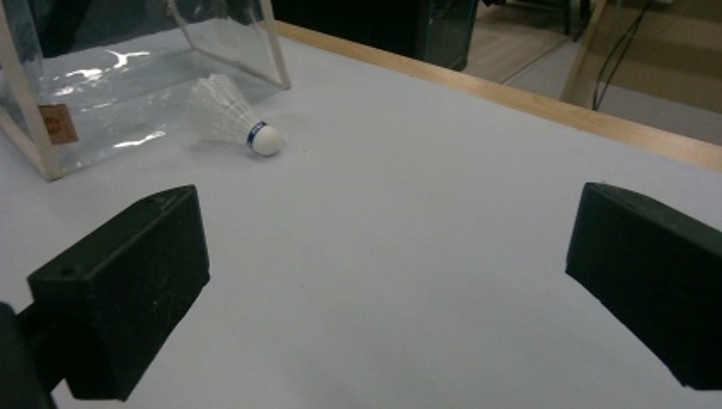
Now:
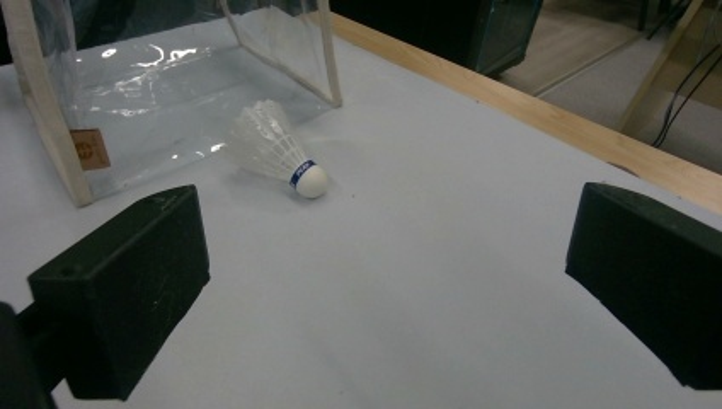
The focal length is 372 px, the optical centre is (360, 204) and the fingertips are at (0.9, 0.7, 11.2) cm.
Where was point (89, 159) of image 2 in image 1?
[57, 133]
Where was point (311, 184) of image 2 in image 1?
[265, 142]
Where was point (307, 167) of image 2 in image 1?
[260, 127]
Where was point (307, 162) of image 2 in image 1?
[260, 123]
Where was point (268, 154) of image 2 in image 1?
[224, 118]
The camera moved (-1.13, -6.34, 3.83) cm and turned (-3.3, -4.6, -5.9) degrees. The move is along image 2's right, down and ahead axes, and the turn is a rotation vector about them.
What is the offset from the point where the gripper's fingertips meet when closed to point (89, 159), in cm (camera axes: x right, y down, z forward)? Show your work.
Match in image 1: (57, 133)
Lens distortion: small
Without the rotation = (57, 133) rotated by (3.3, 4.6, 5.9) degrees = (109, 87)
Disparity in y = 87 - 159 = -72 px
Pixels from centre = 87 - 204 = -117 px
Depth = (focal length * move down - pixels from centre * move ahead) / disparity = (372 * (-6.34) - (-117) * 3.83) / (-72) = (-2358.48 - (-448.11)) / (-72) = -1910.37 / (-72) = 26.5 cm
Right of the camera: about -19.5 cm
Down from the camera: about -3.2 cm
From the fingertips = (right, down, depth) - fingertips = (-19.5, -3.2, 26.5) - (0.9, 0.7, 11.2) = (-20.4, -3.9, 15.3) cm
Would closing now pinch that exact spot? no
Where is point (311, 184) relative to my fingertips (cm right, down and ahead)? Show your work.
Match in image 1: (265, 142)
Lens distortion: small
Without the rotation = (265, 142) rotated by (3.3, 4.6, 5.9) degrees = (303, 113)
Disparity in y = 113 - 184 = -71 px
Pixels from centre = 113 - 204 = -91 px
Depth = (focal length * move down - pixels from centre * move ahead) / disparity = (372 * (-6.34) - (-91) * 3.83) / (-71) = (-2358.48 - (-348.53)) / (-71) = -2009.95 / (-71) = 28.3 cm
Right of the camera = (x - centre x) * depth / focal length = (311 - 360) * 28.3 / 372 = -3.7 cm
Down from the camera = (y - centre y) * depth / focal length = (184 - 204) * 28.3 / 372 = -1.5 cm
From the fingertips = (right, down, depth) - fingertips = (-3.7, -1.5, 28.3) - (0.9, 0.7, 11.2) = (-4.6, -2.2, 17.1) cm
Would closing now pinch that exact spot? no
